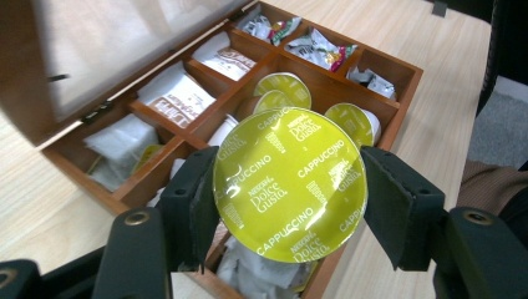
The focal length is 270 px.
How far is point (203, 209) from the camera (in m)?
0.07
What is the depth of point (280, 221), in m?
0.08
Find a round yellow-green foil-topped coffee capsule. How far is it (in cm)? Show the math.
Location: (290, 178)
Edges: (279, 110), (300, 261)
Apparent span = sqrt((300 - 279)**2 + (261 - 110)**2) = 152 px
Actual span ~ 4.6 cm
Distance from the camera = focal length * actual span / apparent span = 270 * 4.6 / 152 = 8.2 cm
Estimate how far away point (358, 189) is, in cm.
8.2
